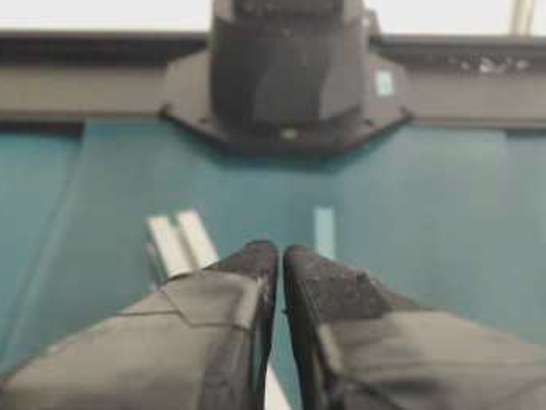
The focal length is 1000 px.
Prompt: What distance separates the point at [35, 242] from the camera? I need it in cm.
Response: 70.7

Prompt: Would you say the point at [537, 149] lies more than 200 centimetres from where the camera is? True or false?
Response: False.

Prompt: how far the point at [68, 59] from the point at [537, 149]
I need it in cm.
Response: 45.7

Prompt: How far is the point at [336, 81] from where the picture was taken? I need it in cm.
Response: 81.4

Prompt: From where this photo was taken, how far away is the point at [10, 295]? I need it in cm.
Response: 65.1

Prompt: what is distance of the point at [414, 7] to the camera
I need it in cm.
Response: 112.9

